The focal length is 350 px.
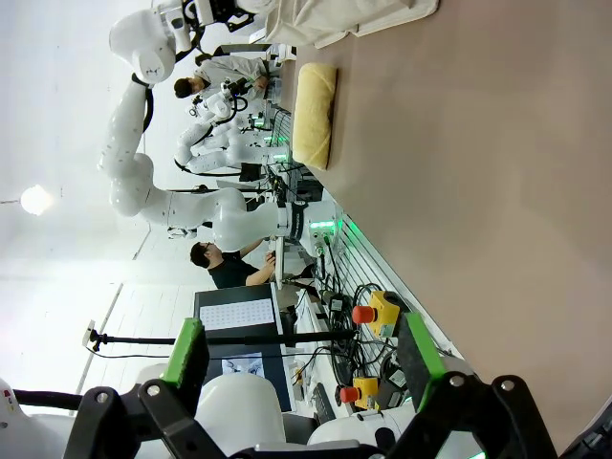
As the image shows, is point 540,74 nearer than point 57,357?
Yes

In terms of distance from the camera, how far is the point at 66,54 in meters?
4.136

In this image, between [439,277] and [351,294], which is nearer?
[439,277]

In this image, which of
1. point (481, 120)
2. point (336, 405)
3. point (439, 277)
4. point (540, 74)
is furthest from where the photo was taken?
point (336, 405)

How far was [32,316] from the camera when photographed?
11.636 ft

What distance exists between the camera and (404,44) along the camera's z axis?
0.391 metres

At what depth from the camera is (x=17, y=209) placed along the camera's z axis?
4.661 metres

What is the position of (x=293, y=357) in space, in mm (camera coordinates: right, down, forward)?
(-58, 511, 1409)

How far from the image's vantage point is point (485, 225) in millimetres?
271

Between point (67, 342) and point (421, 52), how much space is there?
457.0 centimetres

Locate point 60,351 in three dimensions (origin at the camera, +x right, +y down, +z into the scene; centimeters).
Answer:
(-295.3, 138.2, 326.9)

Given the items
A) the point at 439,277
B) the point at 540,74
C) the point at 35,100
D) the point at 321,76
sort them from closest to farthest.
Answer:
1. the point at 540,74
2. the point at 439,277
3. the point at 321,76
4. the point at 35,100

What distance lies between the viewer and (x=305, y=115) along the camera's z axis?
0.679 m

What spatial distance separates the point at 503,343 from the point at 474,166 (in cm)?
15.5

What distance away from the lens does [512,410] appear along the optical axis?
0.076 meters

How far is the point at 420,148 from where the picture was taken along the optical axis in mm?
374

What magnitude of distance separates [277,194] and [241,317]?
3.847ft

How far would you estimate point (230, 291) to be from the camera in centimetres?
149.1

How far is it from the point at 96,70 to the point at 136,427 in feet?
20.003

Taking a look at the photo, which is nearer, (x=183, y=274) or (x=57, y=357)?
(x=57, y=357)

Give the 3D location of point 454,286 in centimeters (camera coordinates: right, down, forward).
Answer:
(14.3, 4.8, 31.2)

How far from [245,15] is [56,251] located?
580.8 centimetres

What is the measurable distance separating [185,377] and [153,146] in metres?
5.867
